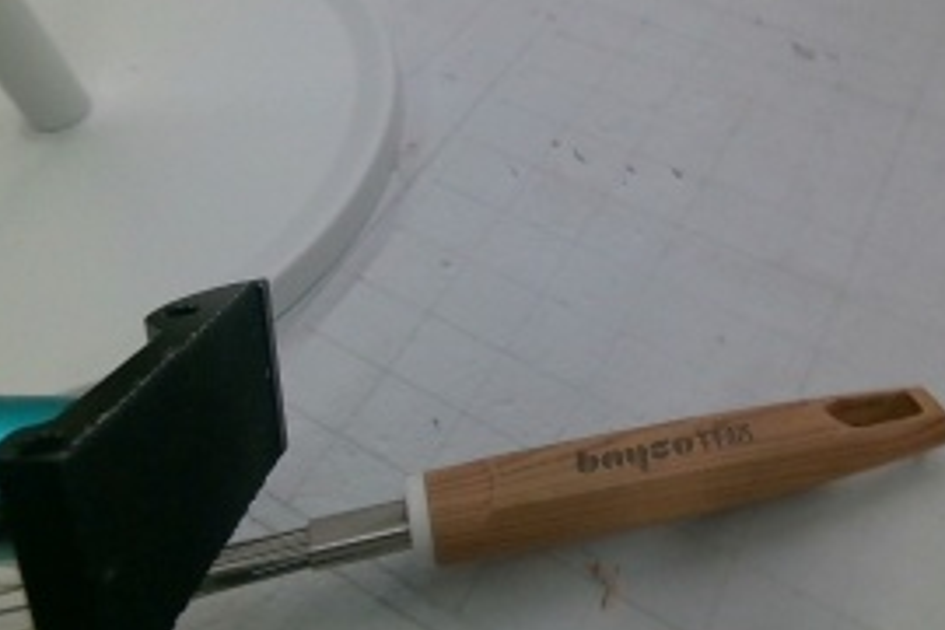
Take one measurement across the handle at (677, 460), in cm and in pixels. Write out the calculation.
True size ≈ 1.9 cm
Edges: (670, 423), (689, 516)
Apparent size = √((689 − 670)² + (516 − 423)²) = 95 px
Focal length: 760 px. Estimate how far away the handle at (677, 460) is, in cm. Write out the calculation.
Distance from the camera = focal length × true size / apparent size = 760 × 1.9 / 95 = 15.2 cm
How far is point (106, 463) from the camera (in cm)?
6.5
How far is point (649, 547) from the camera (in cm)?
17.0
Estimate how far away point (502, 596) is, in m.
0.16
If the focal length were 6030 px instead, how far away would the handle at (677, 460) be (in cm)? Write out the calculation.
Distance from the camera = focal length × true size / apparent size = 6030 × 1.9 / 95 = 120.6 cm
